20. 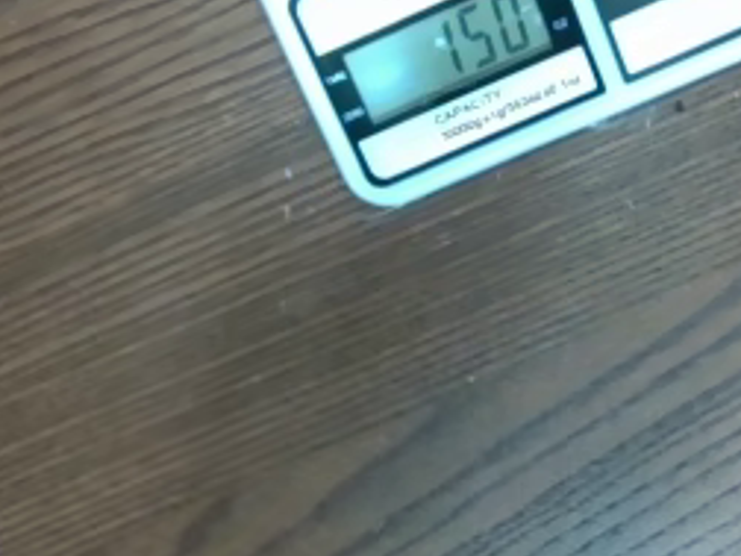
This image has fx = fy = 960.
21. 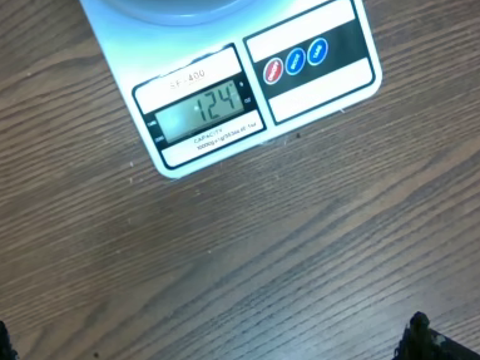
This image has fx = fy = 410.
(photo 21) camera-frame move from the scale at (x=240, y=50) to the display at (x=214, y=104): 0.01 metres to the left, 0.03 metres down and 0.01 metres forward
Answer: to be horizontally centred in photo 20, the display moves left.
